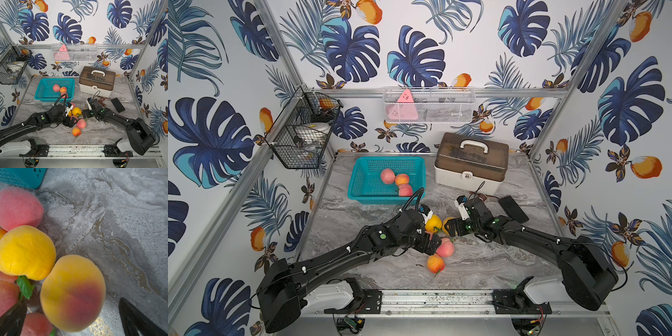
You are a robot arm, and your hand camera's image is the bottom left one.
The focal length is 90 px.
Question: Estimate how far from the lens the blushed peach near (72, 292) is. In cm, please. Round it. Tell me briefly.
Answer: Close to 9 centimetres.

